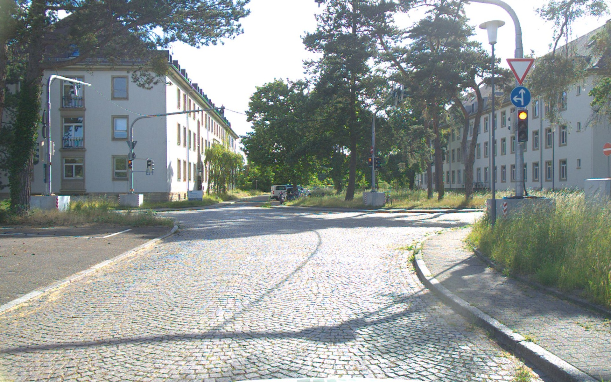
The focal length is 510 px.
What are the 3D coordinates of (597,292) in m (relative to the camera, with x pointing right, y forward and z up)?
(3.50, 6.27, -1.21)

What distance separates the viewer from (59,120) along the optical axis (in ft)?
152

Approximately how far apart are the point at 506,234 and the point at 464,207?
84.4 ft

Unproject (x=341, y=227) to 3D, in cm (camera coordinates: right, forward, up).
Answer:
(121, 1977, -145)

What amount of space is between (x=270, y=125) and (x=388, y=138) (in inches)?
579

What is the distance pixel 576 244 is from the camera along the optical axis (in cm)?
779

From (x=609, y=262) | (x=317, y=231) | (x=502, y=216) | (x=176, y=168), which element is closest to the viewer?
(x=609, y=262)

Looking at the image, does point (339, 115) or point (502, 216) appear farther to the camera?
point (339, 115)

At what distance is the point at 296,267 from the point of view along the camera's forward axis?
9814 millimetres

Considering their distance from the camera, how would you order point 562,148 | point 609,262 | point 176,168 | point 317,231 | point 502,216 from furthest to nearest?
point 562,148 > point 176,168 > point 317,231 > point 502,216 > point 609,262

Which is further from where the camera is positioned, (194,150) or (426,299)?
(194,150)

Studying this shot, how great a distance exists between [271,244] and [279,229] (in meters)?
4.83

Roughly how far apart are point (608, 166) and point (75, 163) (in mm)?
51227

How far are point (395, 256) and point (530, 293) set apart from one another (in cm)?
499

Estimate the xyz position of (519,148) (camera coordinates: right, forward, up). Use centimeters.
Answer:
(2612, 6429, 475)

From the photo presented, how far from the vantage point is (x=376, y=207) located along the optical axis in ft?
117

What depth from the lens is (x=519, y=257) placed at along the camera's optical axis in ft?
27.7

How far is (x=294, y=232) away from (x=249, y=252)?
5200 millimetres

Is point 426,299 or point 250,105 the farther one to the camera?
point 250,105

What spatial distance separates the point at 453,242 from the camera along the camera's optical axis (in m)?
13.8

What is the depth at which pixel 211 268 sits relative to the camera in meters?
9.83

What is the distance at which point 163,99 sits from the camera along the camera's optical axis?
46947mm

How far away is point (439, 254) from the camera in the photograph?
37.2ft
